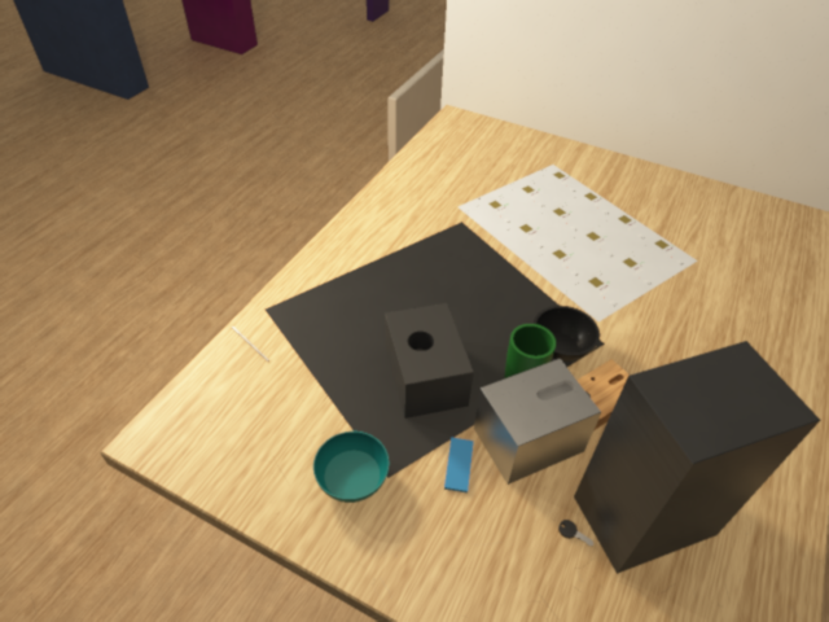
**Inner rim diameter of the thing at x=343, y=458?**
0.075m.

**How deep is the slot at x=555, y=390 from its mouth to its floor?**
0.007m.

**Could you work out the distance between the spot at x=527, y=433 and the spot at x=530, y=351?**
0.156m.

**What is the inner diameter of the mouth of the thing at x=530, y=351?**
0.045m.

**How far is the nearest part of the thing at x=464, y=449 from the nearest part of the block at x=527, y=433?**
0.009m.

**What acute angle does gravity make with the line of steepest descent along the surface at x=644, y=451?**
0 deg.

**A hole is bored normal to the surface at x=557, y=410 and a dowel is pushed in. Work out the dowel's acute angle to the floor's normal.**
0 deg.

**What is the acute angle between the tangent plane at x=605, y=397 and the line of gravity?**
90 deg.

